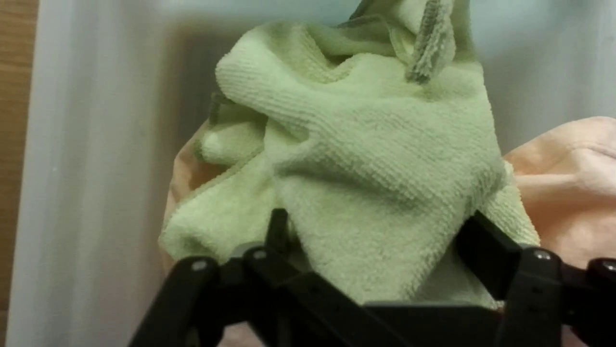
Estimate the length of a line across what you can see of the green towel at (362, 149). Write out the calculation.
Physical size ≈ 15.4 cm
Endpoints: (197, 146), (500, 153)
Apparent size = √((500 − 197)² + (153 − 146)²) = 303 px
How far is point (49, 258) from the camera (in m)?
0.156
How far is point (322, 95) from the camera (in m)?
0.157
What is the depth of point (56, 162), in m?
0.156
